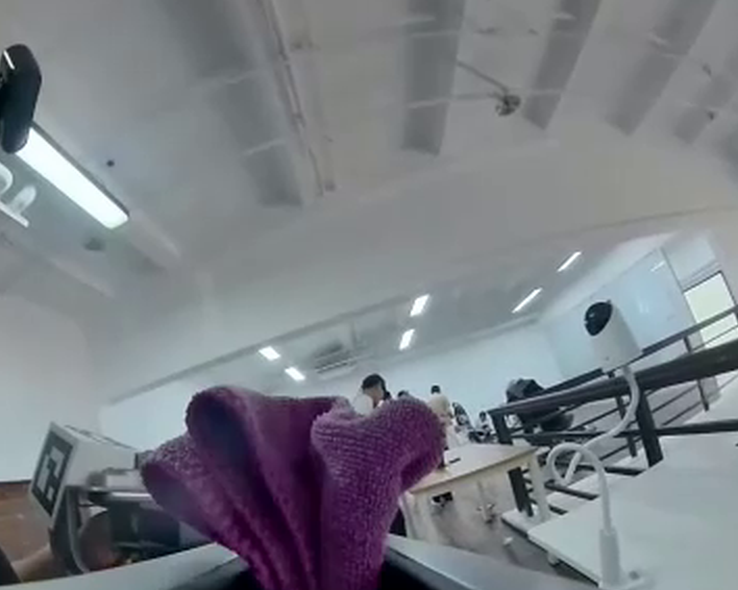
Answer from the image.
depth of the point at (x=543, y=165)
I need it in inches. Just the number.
145.4

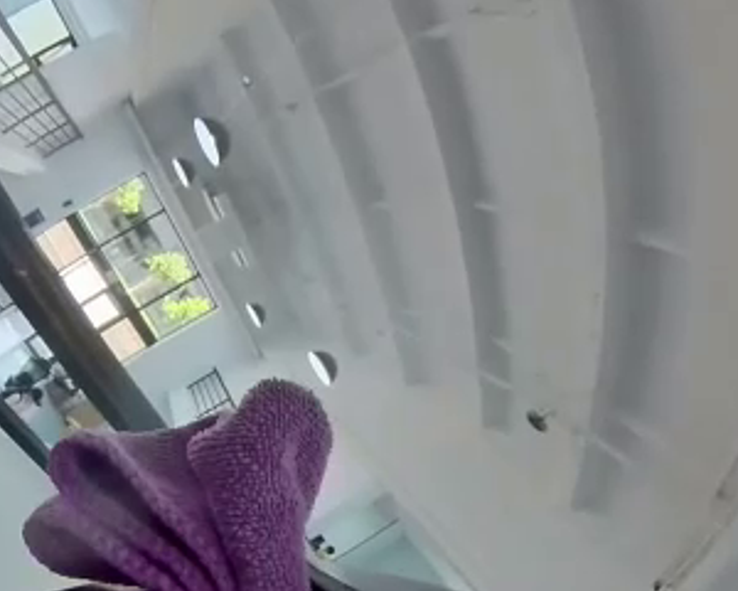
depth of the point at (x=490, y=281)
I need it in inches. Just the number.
157.0

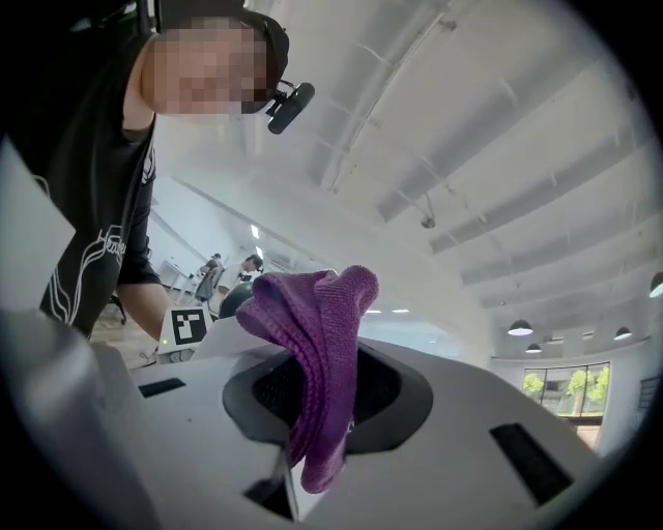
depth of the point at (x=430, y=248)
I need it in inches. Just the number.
138.0

